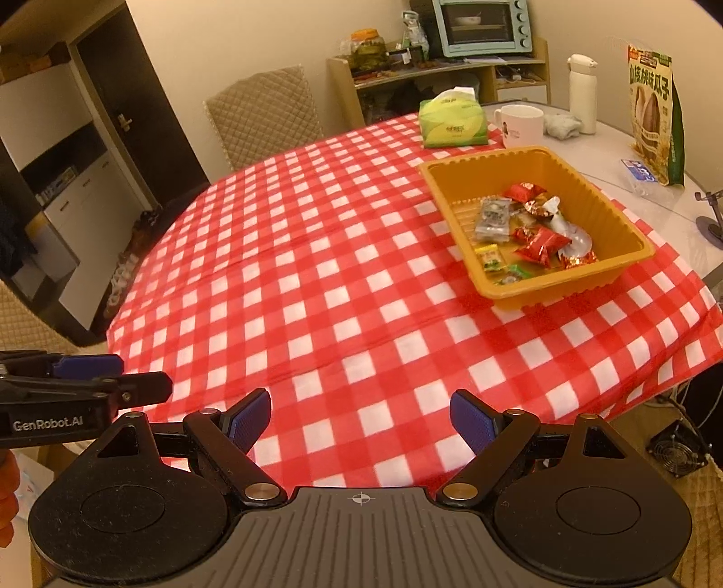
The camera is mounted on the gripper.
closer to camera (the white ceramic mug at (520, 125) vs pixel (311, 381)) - Pixel (311, 381).
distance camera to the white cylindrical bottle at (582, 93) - 50 cm.
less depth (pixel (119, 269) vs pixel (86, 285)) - Pixel (86, 285).
